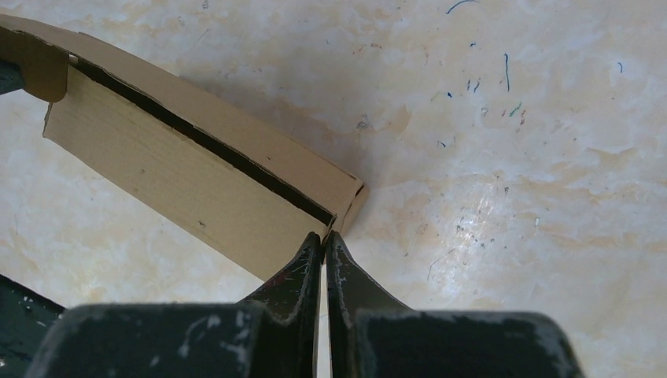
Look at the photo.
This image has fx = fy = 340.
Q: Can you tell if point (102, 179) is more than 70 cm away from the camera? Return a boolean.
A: False
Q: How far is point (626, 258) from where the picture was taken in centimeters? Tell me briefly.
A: Around 22.5 cm.
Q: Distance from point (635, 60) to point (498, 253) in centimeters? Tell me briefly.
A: I get 14.7 cm.
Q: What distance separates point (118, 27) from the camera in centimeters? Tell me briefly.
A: I'd estimate 27.8 cm.
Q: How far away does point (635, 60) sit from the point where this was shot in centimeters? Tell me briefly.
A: The depth is 20.9 cm.
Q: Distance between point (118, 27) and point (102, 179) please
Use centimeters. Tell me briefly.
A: About 13.1 cm, straight-line.
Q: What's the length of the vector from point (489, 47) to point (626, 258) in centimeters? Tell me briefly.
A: The distance is about 16.8 cm.
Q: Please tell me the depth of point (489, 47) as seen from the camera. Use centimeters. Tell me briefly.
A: The camera is 22.5 cm from point (489, 47).
